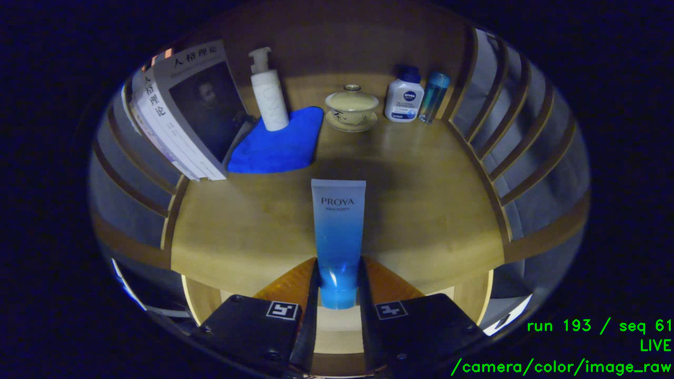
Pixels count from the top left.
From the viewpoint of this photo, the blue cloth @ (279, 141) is 0.238 m away.
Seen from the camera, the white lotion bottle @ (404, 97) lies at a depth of 0.216 m.
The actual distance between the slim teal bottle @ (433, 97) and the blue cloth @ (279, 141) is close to 0.276 m.
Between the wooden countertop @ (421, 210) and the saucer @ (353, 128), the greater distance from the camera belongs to the saucer.
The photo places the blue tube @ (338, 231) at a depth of 0.118 m.
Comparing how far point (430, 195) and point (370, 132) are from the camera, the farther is point (370, 132).
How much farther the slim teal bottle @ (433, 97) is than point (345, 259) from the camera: 0.099 m.
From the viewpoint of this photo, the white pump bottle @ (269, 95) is 0.200 m away.
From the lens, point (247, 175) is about 0.215 m away.
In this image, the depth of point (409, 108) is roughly 0.236 m.
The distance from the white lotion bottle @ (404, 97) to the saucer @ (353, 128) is 0.105 m.
